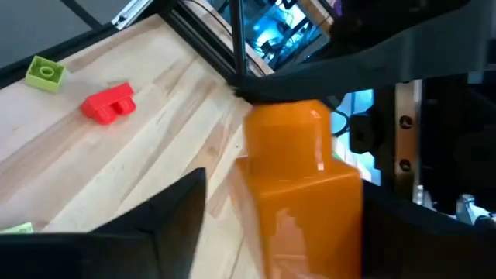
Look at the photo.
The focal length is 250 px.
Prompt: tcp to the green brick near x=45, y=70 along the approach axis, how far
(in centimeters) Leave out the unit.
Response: 22.5

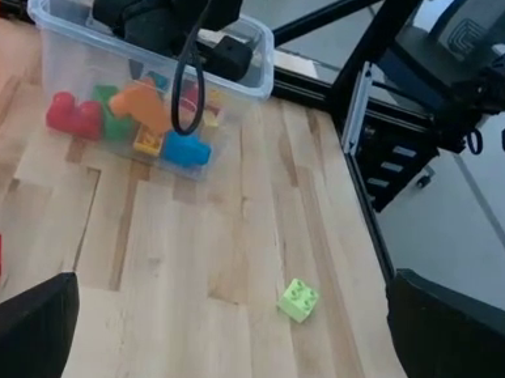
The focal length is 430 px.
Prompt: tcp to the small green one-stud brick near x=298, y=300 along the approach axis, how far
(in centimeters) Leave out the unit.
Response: 28.3

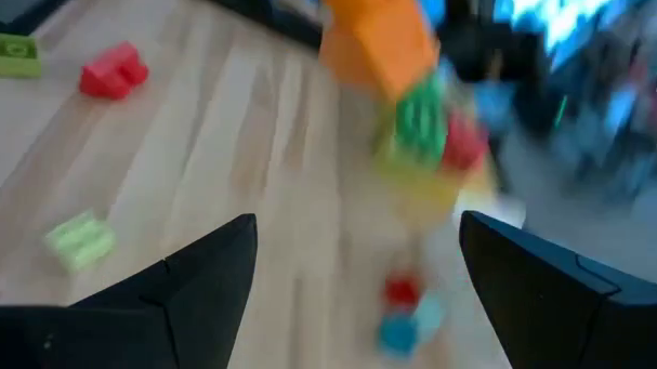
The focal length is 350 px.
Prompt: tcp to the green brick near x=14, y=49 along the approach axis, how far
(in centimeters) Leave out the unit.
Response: 24.7

